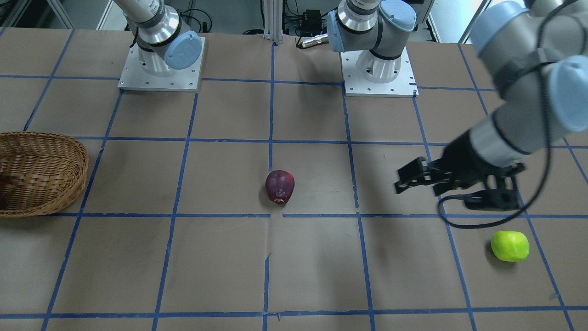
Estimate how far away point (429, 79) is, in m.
1.134
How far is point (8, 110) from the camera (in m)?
0.987
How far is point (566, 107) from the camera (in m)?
0.358
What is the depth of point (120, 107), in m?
1.009
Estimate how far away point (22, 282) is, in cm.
74.2
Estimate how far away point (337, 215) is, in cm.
86.1
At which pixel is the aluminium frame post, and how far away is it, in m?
(272, 9), 1.089 m
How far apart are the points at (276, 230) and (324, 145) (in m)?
0.308
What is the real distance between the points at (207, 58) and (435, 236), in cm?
93.2
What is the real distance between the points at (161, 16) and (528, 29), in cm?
75.8
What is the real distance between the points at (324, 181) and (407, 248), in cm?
27.9
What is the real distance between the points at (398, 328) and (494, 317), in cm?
23.1
